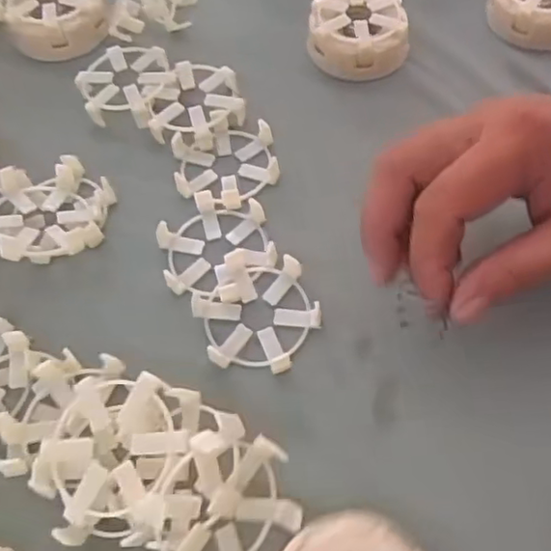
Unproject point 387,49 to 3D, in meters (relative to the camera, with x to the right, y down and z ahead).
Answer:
(0.067, -0.136, 0.366)

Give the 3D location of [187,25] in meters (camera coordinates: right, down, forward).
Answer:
(-0.057, -0.163, 0.402)

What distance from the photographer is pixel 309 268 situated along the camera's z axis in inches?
12.75

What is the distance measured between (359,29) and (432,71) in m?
0.05

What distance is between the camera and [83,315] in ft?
1.03

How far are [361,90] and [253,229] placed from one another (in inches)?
4.71

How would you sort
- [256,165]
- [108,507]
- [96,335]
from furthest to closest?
[256,165] > [96,335] > [108,507]

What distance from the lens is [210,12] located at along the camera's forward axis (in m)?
0.41

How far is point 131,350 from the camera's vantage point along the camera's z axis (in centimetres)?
30.4

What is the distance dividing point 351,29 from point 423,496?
26.4cm

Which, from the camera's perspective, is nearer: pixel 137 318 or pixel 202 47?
pixel 137 318

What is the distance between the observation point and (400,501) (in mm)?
267

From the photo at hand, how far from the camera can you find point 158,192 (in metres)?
0.34

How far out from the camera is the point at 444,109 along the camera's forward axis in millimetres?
365

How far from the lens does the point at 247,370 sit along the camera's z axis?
296mm

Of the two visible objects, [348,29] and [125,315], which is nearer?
[125,315]

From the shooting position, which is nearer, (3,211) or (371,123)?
(3,211)

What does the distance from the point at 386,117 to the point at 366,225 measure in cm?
13.0

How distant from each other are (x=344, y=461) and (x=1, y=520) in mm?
145

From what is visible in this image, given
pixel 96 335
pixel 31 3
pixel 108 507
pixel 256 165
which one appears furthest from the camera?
pixel 31 3

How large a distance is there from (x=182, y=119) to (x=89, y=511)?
0.687 feet

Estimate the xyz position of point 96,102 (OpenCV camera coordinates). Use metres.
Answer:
(-0.102, -0.099, 0.358)

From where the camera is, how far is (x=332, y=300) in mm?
312
